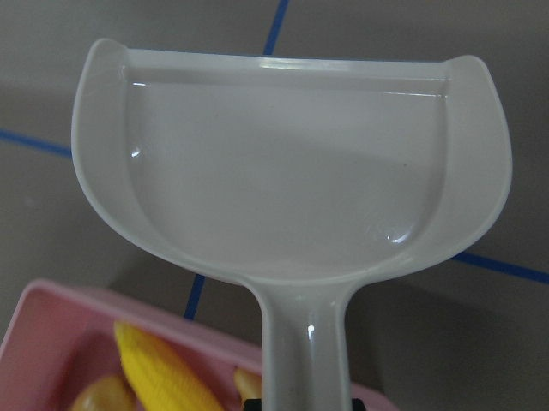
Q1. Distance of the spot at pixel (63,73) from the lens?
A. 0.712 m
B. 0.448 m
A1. B.

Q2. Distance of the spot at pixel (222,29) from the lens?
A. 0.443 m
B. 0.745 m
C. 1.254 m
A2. A.

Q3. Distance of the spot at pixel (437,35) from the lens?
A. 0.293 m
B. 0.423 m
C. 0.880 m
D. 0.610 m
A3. B.

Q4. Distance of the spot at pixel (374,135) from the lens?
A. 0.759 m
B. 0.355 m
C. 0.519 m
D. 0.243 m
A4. D.

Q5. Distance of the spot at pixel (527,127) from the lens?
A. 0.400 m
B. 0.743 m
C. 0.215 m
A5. A.

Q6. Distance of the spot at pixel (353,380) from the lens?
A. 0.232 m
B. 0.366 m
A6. B.

